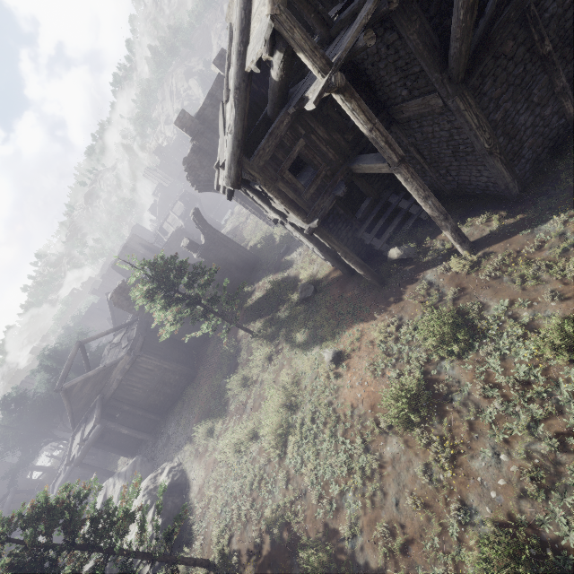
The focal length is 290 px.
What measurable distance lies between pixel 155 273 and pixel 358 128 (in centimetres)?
1314

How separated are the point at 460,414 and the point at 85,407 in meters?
25.8

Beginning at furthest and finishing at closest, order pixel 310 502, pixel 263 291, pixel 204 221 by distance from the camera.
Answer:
pixel 204 221, pixel 263 291, pixel 310 502

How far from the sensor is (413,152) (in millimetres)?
10812

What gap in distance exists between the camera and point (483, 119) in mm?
8008

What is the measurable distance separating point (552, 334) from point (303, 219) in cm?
755

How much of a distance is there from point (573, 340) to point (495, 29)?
7.82 m

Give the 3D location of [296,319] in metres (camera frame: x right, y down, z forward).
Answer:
(0.53, 1.84, 16.11)

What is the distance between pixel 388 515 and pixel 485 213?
32.7ft

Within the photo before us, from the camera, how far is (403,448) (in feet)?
26.9

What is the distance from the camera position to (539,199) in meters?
8.85

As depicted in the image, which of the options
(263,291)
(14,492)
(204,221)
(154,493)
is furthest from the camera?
(14,492)

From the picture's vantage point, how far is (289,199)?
388 inches

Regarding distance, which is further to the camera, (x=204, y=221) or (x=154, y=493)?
(x=204, y=221)

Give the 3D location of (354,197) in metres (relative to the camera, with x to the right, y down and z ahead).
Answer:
(3.76, -4.95, 15.92)

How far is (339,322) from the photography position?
1327 centimetres

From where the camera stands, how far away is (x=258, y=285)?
23.0 m

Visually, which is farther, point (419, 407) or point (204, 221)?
point (204, 221)

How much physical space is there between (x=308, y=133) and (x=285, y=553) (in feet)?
44.6

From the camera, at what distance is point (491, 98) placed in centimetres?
794

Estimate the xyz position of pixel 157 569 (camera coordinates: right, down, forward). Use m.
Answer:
(-6.00, 13.05, 13.28)

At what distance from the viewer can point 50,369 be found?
124ft
